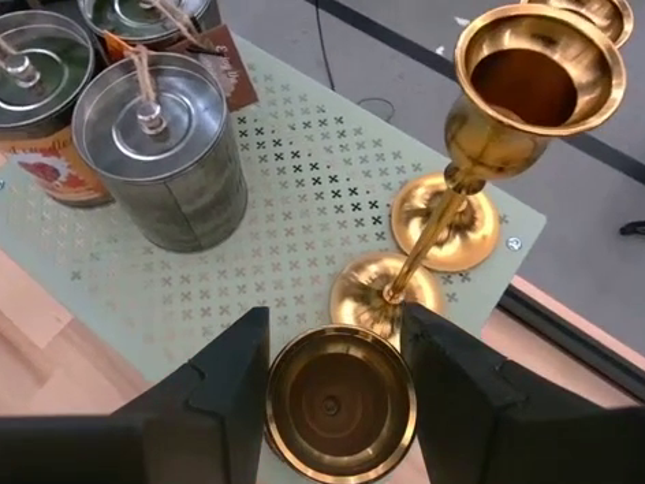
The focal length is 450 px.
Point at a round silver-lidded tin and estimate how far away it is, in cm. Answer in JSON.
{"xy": [168, 168], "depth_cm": 20.6}
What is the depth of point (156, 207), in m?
0.223
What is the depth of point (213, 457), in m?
0.057
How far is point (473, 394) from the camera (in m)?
0.069
